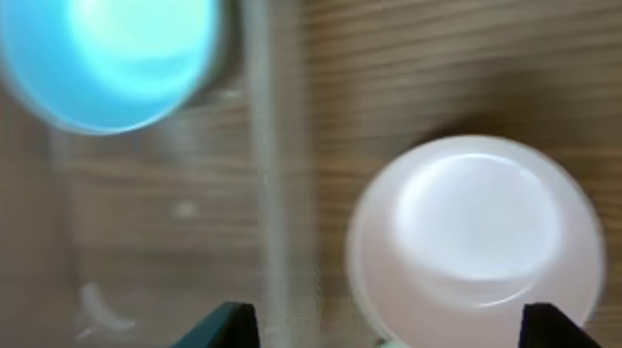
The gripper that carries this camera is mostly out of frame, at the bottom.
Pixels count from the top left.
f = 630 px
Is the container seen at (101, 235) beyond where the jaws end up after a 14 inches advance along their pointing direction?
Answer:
no
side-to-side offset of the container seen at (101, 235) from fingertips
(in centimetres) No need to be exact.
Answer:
17 centimetres to the left
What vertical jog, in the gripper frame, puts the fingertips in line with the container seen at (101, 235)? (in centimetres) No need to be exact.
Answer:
16 centimetres down
